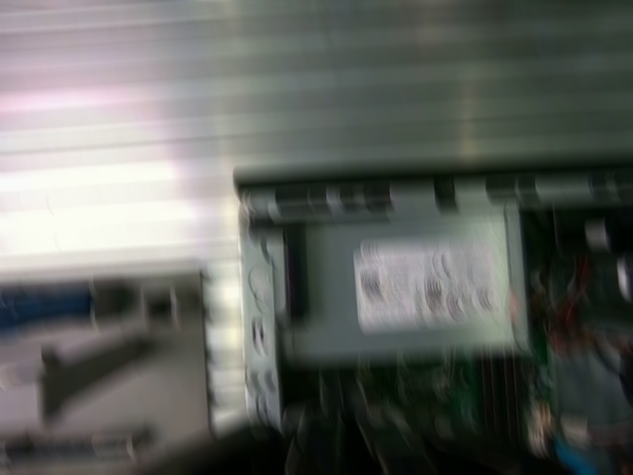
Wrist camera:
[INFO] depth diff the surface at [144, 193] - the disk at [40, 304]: 0.108 metres
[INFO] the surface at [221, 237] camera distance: 0.375 metres
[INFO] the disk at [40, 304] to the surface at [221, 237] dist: 0.154 metres
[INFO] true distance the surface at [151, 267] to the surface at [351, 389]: 0.289 metres
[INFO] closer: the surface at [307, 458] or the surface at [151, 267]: the surface at [307, 458]
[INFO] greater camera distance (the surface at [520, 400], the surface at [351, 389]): the surface at [520, 400]
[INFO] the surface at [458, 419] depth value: 0.348 metres
